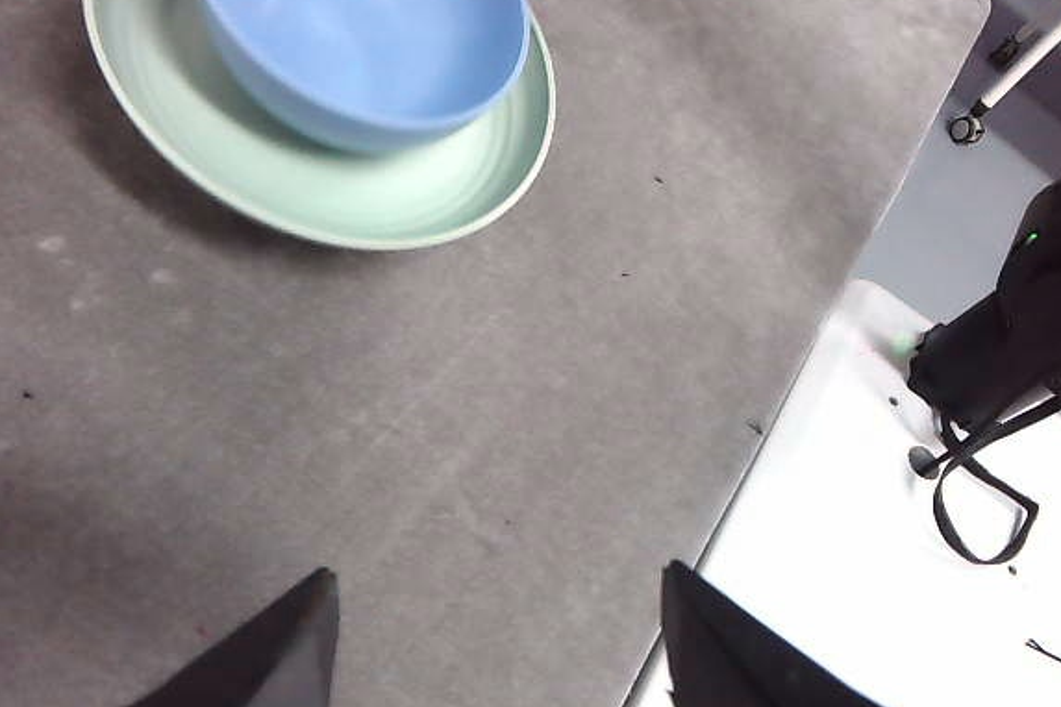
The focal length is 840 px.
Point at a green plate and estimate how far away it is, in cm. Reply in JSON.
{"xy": [360, 204], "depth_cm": 40.3}
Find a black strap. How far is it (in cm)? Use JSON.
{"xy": [1011, 491], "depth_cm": 46.7}
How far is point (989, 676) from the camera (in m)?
0.410
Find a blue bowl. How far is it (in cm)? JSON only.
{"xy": [360, 36], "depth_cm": 42.4}
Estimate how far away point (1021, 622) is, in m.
0.434
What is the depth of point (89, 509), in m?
0.302
